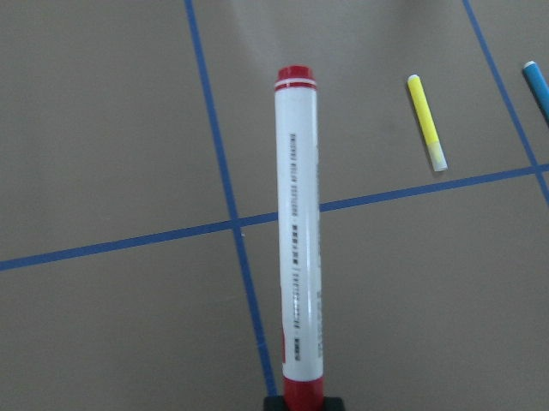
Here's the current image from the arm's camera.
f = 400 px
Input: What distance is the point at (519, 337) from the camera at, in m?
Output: About 0.450 m.
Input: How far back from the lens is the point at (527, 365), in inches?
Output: About 17.5 in.
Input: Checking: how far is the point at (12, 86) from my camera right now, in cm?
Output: 44.6 cm.
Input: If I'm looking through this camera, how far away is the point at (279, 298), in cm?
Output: Maybe 42.6 cm.
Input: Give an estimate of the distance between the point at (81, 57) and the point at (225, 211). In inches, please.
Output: Just about 9.8 in.
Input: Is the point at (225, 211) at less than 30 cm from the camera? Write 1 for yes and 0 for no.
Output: 0
